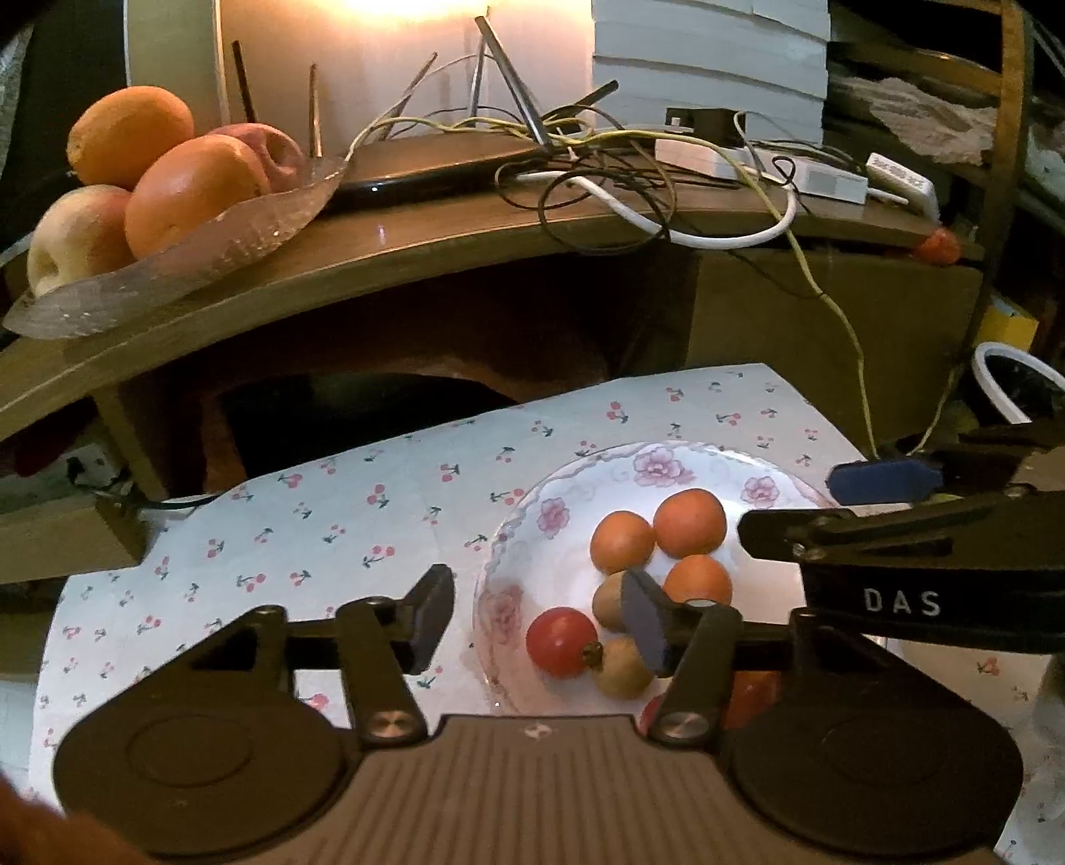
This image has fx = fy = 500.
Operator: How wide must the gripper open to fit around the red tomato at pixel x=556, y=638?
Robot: Approximately 2.2 centimetres.
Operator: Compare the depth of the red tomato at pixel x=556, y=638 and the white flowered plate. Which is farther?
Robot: The white flowered plate, I'd say.
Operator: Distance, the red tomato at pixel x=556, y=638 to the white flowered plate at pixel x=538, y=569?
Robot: It comes to 4.6 centimetres.
